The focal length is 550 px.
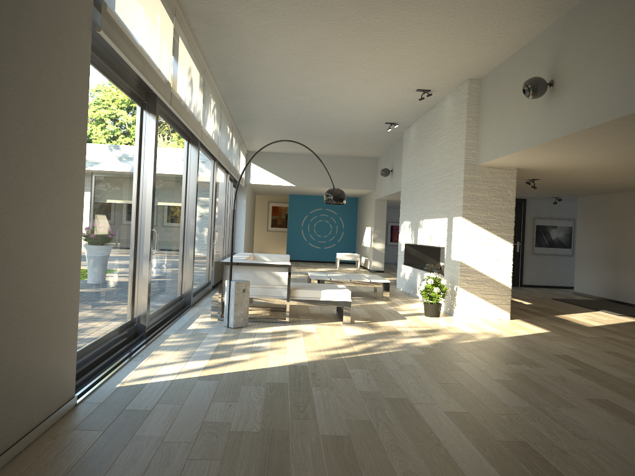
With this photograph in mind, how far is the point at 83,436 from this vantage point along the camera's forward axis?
2.60 metres

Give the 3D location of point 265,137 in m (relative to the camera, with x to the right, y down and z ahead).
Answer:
(-1.16, -2.07, 12.16)

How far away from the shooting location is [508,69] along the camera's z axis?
612cm

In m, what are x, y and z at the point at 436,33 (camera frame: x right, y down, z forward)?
(1.19, -1.97, 5.48)

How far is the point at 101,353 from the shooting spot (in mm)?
4005

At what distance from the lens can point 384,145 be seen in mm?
12595

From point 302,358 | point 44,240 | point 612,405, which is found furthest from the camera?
point 302,358

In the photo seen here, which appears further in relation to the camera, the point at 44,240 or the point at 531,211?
the point at 531,211

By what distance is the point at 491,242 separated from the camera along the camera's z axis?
276 inches

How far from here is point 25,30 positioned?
2.27m

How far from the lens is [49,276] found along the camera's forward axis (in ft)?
8.58

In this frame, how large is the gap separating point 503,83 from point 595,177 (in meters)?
2.47

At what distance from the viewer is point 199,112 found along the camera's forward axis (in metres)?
6.66

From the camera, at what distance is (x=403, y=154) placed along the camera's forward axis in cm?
1065

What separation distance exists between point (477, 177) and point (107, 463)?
577cm

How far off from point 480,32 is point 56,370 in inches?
187

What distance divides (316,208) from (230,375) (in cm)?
1439

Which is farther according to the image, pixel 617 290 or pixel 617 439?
pixel 617 290

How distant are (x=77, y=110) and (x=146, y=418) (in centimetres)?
165

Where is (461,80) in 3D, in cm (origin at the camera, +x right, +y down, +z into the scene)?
(185, -194, 707)

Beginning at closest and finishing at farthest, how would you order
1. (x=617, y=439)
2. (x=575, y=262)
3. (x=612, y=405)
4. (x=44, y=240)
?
(x=44, y=240)
(x=617, y=439)
(x=612, y=405)
(x=575, y=262)

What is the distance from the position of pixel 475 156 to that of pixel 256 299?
3.31 meters

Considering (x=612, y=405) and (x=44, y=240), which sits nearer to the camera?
(x=44, y=240)
